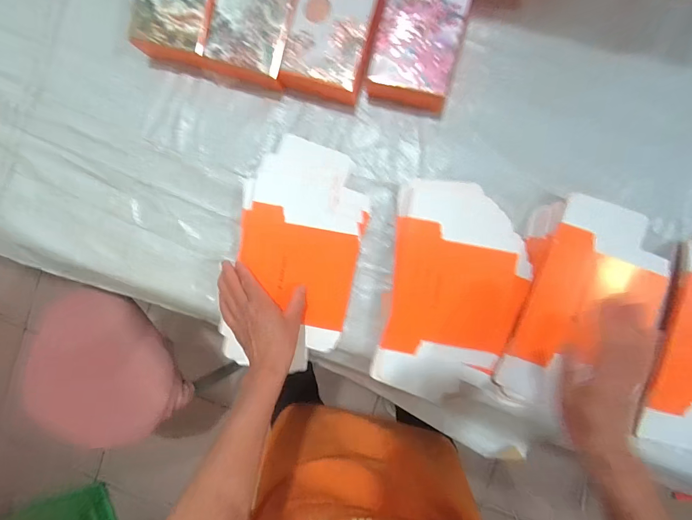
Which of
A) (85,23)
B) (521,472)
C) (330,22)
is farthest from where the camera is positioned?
(521,472)

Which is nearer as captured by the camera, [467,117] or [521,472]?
[467,117]

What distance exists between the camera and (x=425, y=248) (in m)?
0.451

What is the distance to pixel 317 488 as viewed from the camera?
0.529 m

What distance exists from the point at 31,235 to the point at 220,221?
11.76 inches

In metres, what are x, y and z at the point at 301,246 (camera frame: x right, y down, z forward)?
(-0.059, -0.018, 0.475)

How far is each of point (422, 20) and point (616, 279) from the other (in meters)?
0.370

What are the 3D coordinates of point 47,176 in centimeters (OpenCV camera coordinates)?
(-43.7, -12.1, 52.7)

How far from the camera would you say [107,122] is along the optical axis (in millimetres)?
519

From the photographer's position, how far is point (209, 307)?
0.513 metres

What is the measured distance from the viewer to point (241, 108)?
0.488 meters

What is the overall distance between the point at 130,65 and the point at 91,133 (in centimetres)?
11.3

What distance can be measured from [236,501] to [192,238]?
1.089 feet

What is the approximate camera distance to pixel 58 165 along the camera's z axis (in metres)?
0.525

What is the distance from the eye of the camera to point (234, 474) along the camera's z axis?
32.4cm

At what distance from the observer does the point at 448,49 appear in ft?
1.374

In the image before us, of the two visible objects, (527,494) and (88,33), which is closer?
(88,33)

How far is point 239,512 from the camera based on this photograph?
1.031 feet

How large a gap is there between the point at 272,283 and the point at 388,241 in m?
0.163

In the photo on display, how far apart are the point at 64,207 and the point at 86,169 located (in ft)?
0.218

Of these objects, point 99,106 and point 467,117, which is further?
point 99,106

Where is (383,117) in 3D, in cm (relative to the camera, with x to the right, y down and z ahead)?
(5.0, -18.9, 47.6)

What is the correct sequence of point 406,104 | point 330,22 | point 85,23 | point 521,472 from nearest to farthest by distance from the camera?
point 330,22 < point 406,104 < point 85,23 < point 521,472
